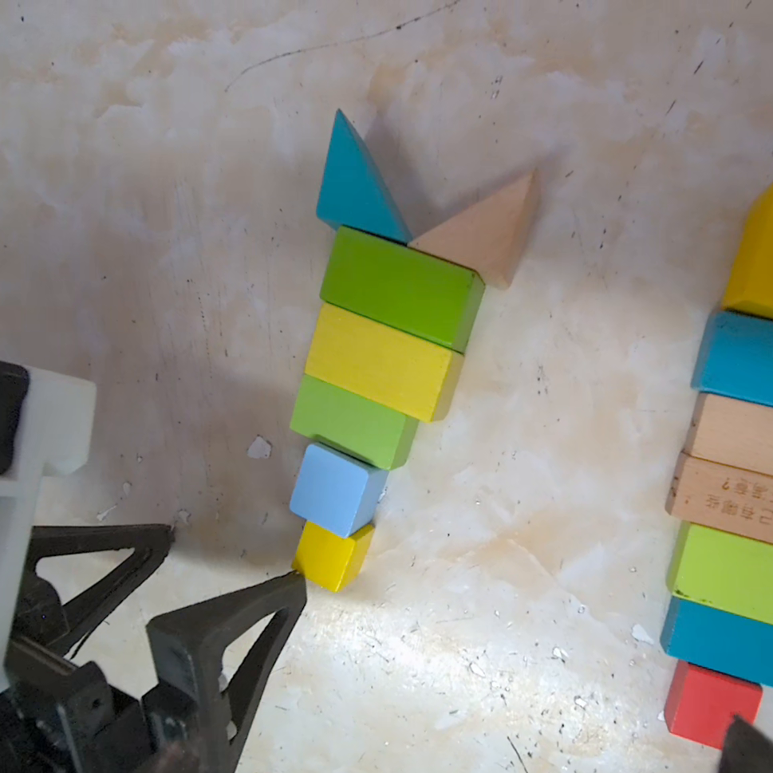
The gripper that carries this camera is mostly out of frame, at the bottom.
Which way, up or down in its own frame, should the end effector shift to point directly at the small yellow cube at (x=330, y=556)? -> It's down in the gripper's frame.
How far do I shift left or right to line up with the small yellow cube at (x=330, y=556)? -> About 6 cm to the left, I think.
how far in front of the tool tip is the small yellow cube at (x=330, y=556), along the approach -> About 13 cm.
